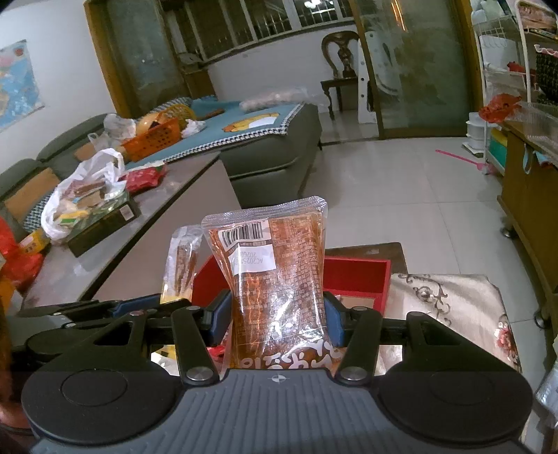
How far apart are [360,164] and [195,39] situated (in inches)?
117.12

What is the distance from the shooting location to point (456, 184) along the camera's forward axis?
975 millimetres

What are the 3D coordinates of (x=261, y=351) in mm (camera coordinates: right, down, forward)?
(-8, 58, 122)

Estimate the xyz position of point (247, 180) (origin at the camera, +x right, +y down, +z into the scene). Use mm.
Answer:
(-109, -203, 922)

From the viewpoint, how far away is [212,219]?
16.9 centimetres

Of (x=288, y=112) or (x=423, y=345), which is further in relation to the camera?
(x=288, y=112)

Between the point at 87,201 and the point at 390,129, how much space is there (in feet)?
5.769

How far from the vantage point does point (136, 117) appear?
2.102m

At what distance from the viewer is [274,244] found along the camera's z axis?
0.154 m

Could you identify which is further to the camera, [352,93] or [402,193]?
[352,93]

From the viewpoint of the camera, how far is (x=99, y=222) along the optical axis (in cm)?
47.9

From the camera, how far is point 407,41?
118.3 cm

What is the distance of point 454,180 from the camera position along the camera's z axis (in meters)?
1.000

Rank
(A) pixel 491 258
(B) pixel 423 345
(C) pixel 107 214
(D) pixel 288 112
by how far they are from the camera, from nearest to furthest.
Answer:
(B) pixel 423 345, (C) pixel 107 214, (A) pixel 491 258, (D) pixel 288 112

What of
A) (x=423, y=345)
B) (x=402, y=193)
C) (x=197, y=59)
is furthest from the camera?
(x=197, y=59)

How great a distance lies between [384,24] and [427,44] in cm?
30.9

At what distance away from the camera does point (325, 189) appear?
1.248 metres

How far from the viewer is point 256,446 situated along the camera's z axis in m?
0.035

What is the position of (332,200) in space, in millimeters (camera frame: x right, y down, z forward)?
(243, -160, 1141)

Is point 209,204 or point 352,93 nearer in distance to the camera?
point 209,204

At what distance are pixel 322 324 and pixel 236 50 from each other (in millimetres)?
3450

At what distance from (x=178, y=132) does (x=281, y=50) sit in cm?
220.7

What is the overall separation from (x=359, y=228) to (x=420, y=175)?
1.696 ft
